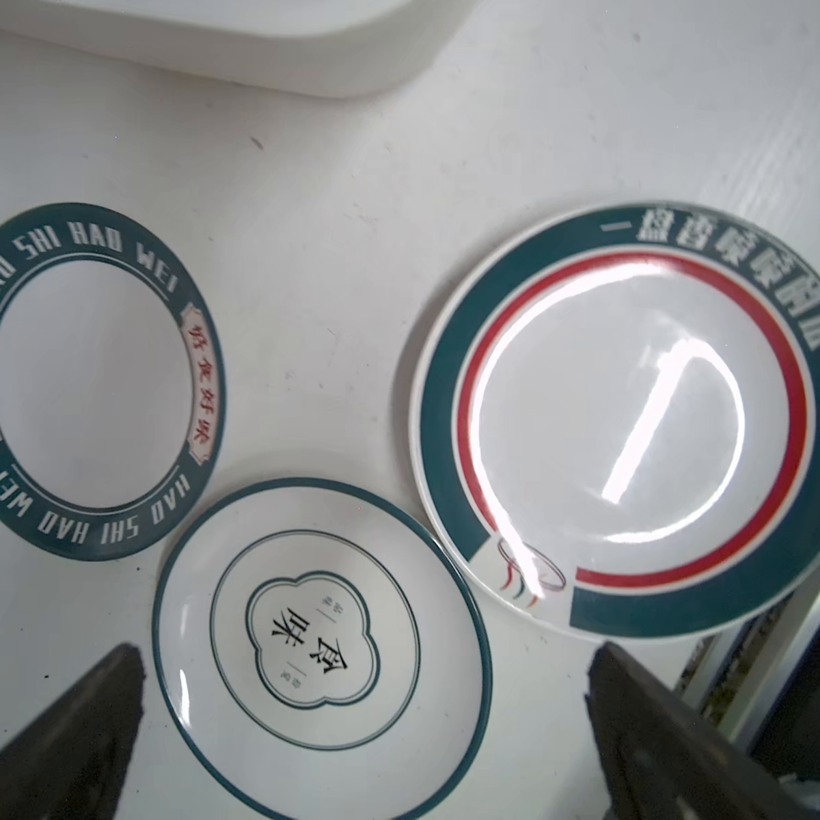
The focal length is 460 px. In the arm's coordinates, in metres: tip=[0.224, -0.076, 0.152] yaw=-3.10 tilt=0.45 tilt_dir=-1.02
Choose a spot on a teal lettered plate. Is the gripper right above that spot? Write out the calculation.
Teal lettered plate: pixel (82, 374)
Going straight down, the gripper lands at: (421, 495)
Gap right in the image ≈ -0.194 m
Gap up in the image ≈ 0.053 m
Image right, in the arm's axes = (cos(yaw), sin(yaw)) = (cos(-3.10), sin(-3.10)) = (-0.999, -0.042)
Image up, in the arm's axes = (-sin(yaw), cos(yaw)) = (0.042, -0.999)
Move = gap right × image right + gap up × image up = -0.194 × (-0.999, -0.042) + 0.053 × (0.042, -0.999) = (0.196, -0.045) m
New position = tip + move = (0.224, -0.076) + (0.196, -0.045) = (0.420, -0.121) m
Length of the move = √(0.196² + (-0.045)²) = 0.201 m
Lined up (within 0.02 m)? 0.201 ≥ 0.02, so no
